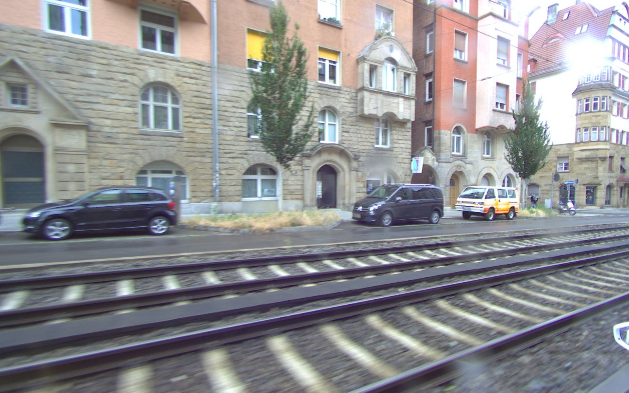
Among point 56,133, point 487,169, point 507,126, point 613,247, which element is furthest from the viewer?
point 487,169

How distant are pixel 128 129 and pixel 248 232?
7.07 metres

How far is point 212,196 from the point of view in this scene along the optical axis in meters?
15.2

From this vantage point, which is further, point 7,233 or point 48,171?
point 48,171

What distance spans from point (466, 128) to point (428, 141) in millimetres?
3163

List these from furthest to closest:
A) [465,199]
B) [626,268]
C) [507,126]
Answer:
[507,126], [465,199], [626,268]

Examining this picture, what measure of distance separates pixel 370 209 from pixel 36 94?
44.3 feet

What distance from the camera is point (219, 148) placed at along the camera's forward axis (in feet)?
50.2

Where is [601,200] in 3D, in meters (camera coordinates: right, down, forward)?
(34.14, 0.25, 38.72)

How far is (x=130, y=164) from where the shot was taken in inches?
528

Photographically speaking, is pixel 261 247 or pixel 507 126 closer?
pixel 261 247

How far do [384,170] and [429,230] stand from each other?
9.73m

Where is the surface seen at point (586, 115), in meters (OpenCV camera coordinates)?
(31.13, -9.31, 37.29)

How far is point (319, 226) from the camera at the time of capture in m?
12.6

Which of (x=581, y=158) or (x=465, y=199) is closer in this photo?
(x=465, y=199)

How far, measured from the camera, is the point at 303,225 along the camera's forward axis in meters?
12.3

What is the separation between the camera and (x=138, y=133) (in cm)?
1348

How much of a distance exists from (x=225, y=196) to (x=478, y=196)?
13.9 metres

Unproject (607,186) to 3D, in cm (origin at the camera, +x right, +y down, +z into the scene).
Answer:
(3621, -147, 4014)

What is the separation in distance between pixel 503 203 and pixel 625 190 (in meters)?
37.6

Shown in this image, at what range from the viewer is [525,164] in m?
22.3

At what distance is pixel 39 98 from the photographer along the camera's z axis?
11.8 meters

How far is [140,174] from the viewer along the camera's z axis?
559 inches
